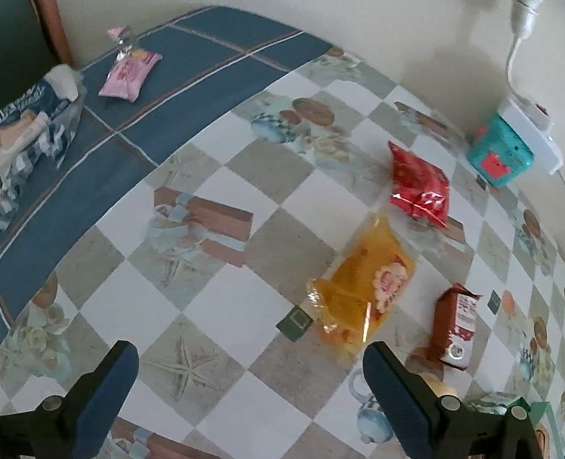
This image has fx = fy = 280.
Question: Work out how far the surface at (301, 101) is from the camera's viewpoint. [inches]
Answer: 12.5 in.

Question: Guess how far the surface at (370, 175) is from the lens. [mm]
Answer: 285 mm.

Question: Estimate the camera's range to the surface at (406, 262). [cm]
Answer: 20.5 cm.

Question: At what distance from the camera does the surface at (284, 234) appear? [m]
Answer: 0.238 m.

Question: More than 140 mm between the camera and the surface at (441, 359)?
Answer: Yes.

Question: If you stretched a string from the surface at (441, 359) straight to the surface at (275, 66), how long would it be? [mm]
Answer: 389 mm.

